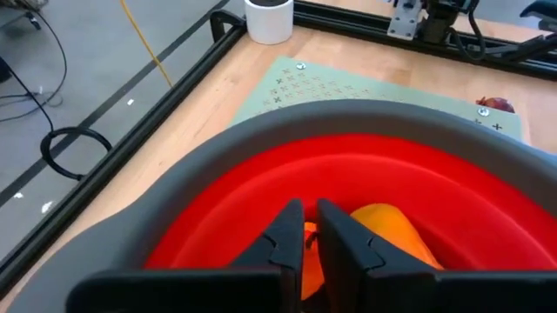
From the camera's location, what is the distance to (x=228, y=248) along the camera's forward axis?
14.3 centimetres

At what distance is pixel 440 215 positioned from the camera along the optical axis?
14.4cm

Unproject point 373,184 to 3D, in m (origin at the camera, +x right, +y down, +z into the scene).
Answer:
(0.051, 0.014, 0.153)

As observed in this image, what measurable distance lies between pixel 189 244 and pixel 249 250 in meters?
0.071

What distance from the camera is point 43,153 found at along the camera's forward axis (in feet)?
4.313

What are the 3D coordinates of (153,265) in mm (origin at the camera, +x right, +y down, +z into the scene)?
(-51, 42, 112)

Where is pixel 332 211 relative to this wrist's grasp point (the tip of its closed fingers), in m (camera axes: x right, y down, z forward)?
(0.007, -0.002, -0.017)

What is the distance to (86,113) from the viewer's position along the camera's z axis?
176.8cm

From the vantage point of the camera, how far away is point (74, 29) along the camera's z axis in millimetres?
2355

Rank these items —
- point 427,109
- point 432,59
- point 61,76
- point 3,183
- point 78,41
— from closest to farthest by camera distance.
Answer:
1. point 427,109
2. point 432,59
3. point 3,183
4. point 61,76
5. point 78,41

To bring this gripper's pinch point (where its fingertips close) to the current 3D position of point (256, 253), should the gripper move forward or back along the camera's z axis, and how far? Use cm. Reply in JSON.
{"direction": "back", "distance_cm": 4.5}

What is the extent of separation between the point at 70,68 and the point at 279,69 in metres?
2.416

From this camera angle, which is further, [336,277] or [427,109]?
[427,109]

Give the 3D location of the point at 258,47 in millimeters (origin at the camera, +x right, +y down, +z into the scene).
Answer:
(-47, -233, 583)

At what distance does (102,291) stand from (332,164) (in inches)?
5.02

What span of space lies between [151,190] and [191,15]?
2.866 metres

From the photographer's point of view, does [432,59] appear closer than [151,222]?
No

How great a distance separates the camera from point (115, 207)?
0.371 metres

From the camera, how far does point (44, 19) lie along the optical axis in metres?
2.377

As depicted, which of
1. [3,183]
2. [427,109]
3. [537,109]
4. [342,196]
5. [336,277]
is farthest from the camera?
[3,183]

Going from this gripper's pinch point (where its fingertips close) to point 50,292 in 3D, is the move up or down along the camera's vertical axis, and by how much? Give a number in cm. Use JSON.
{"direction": "down", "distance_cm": 2.4}

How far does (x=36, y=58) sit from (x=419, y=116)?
2.839m

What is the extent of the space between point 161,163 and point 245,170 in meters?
0.314

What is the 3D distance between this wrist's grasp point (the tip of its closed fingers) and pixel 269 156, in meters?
0.041

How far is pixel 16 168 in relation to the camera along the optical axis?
152.2cm

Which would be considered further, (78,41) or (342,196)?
(78,41)

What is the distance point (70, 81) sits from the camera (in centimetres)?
196.3
